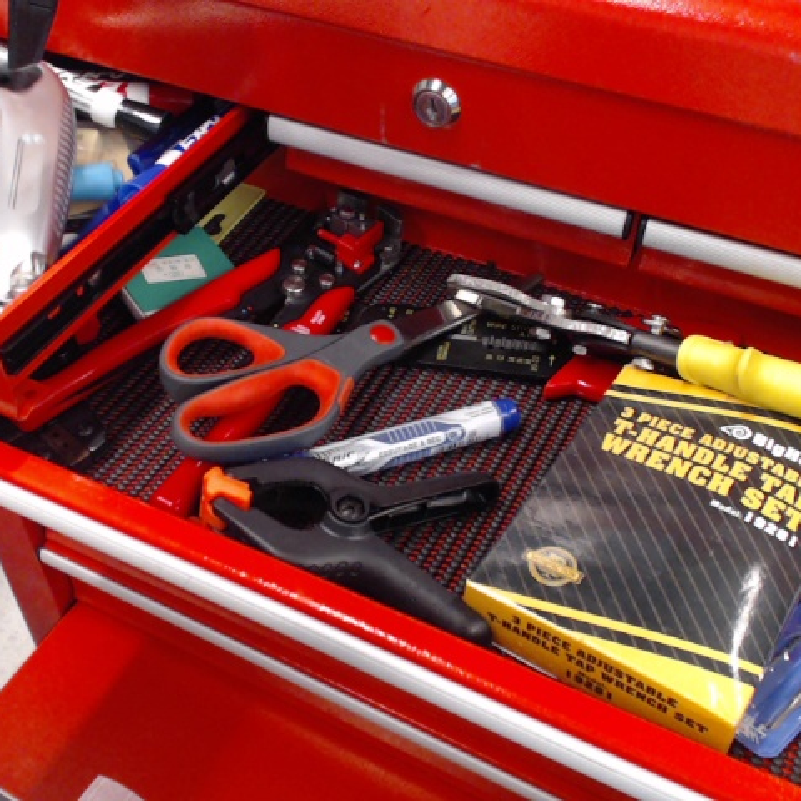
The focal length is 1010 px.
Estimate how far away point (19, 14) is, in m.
0.358
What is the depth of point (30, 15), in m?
0.359
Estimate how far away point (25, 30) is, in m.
0.365
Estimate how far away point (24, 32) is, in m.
0.366
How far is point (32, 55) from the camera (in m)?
0.376
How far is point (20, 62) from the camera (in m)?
0.379
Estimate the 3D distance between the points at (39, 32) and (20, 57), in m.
0.016
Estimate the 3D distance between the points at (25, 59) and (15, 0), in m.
0.027
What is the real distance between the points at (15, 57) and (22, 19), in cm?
2.0
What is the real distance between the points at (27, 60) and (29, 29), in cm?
1.6
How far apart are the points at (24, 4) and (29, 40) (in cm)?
1.7
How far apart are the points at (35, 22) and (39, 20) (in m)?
0.002
